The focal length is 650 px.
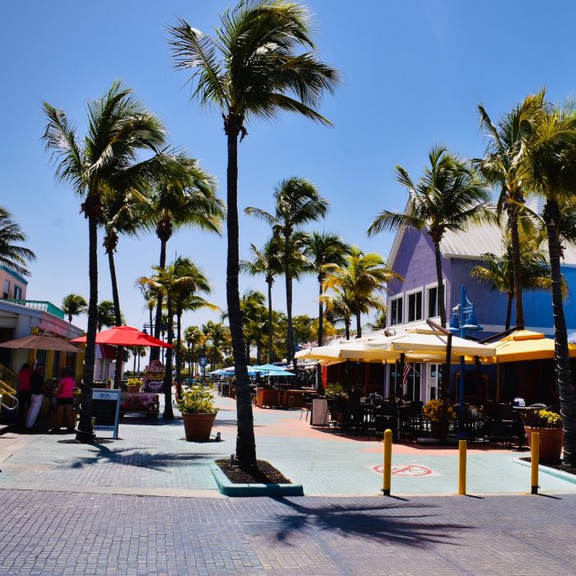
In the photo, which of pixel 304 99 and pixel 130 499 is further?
pixel 304 99

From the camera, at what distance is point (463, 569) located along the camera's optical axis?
623cm

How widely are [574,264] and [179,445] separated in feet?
67.2

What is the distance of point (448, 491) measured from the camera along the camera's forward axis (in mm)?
10328

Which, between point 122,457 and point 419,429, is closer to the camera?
point 122,457

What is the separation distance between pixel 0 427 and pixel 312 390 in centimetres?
2452

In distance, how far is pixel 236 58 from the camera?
11.1m

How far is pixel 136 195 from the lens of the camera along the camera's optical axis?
1691 cm

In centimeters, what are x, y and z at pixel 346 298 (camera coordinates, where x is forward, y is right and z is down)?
(3497, 311, 55)

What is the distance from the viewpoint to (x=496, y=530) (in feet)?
25.6

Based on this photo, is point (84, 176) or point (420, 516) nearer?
point (420, 516)

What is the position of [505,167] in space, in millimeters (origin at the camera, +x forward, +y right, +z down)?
(19906, 6633, -3674)

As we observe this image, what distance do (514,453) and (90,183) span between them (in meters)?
11.4

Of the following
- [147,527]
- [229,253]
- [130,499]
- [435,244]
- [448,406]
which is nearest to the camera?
[147,527]

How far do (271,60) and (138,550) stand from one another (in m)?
8.34

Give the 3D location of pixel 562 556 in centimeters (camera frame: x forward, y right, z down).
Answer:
(677, 284, 278)

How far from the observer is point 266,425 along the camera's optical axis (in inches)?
854

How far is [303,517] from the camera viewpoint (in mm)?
8086

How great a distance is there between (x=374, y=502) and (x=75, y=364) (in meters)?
22.5

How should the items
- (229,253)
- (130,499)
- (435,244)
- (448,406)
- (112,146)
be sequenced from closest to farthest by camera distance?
(130,499)
(229,253)
(112,146)
(448,406)
(435,244)

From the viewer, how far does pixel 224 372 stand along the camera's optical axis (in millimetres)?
44062

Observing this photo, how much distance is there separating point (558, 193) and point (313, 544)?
9089mm

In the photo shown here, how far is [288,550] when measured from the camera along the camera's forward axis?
6.57m
